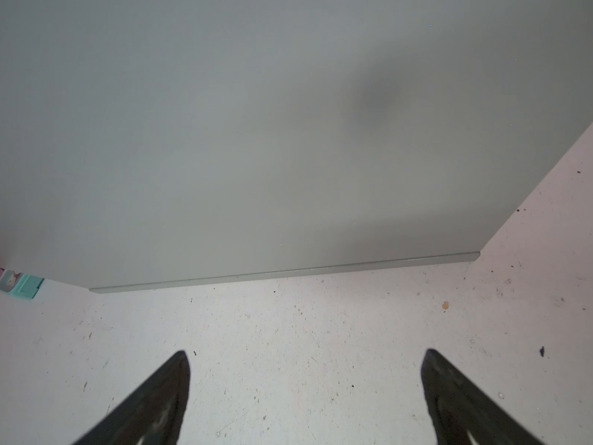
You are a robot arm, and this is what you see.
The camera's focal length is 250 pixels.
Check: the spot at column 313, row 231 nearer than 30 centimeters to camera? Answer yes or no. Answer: Yes.
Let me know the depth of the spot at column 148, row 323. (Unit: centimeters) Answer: Roughly 35.6 centimeters from the viewpoint.
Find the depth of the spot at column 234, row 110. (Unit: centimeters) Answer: 10.7 centimeters or so.
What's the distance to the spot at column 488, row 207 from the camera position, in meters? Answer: I'd estimate 0.173 meters.
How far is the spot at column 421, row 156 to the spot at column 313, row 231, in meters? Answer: Looks like 0.104 meters.
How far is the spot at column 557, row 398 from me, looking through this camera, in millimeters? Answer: About 202 millimeters.
